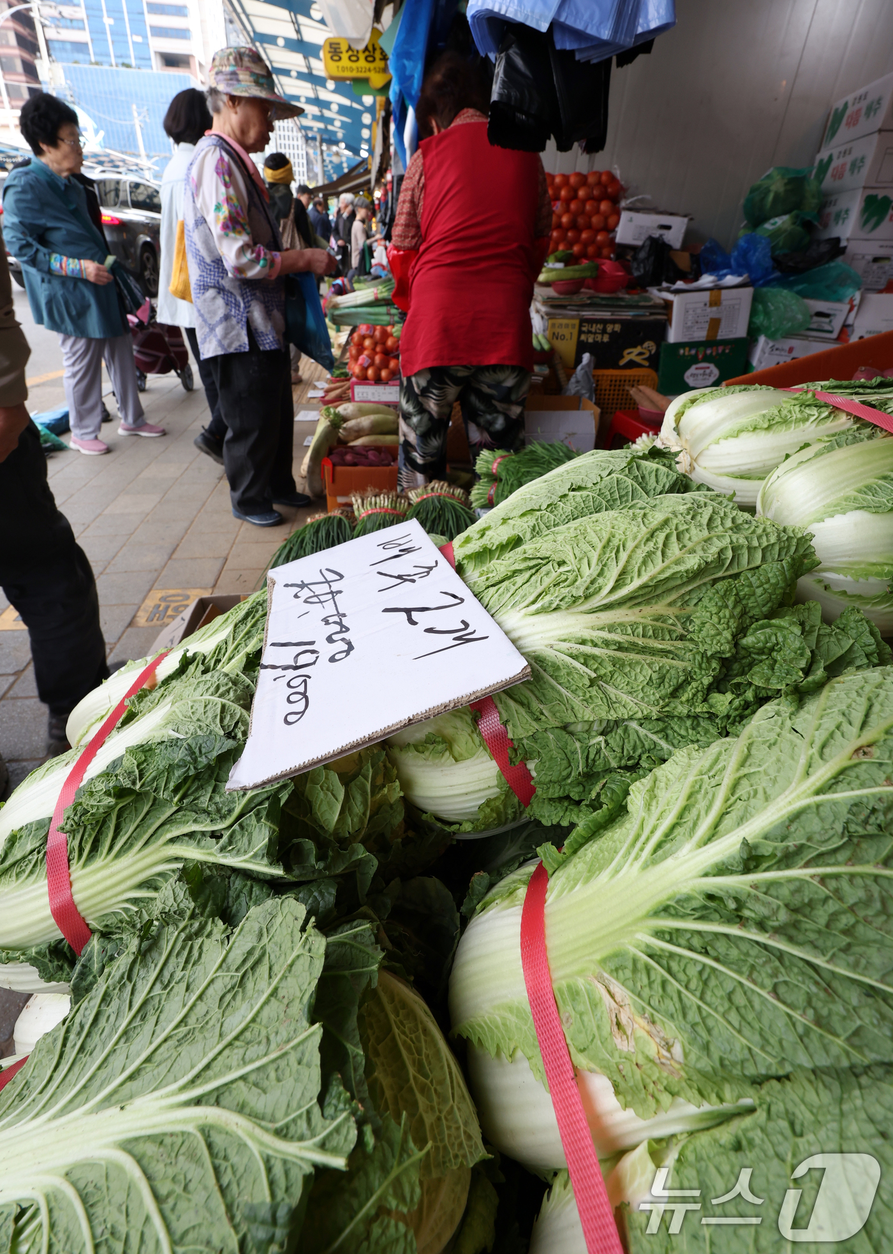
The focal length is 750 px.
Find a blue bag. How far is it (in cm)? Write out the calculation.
Location: (306, 319)
Opposite edges: (294, 275), (326, 369)
Size in the image = √((326 - 294)² + (369 - 275)²) = 99 px
Physical size ≈ 37.7 cm
Depth = focal length · physical size / size in the image = 750 · 37.7 / 99 = 285.6 cm
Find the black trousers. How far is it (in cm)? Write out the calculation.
Location: (256, 425)
Opposite edges: (250, 330), (261, 513)
Size in the image = √((261 - 250)² + (513 - 330)²) = 183 px
Physical size ≈ 69.4 cm
Depth = focal length · physical size / size in the image = 750 · 69.4 / 183 = 284.4 cm
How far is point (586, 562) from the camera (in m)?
1.03
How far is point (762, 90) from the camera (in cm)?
368.3
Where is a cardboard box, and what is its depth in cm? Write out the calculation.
Location: (608, 340)
Opposite edges: (548, 338), (661, 342)
Size in the image = √((661 - 548)² + (342 - 338)²) = 113 px
Physical size ≈ 47.2 cm
Depth = focal length · physical size / size in the image = 750 · 47.2 / 113 = 313.3 cm
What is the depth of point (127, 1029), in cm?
82.8
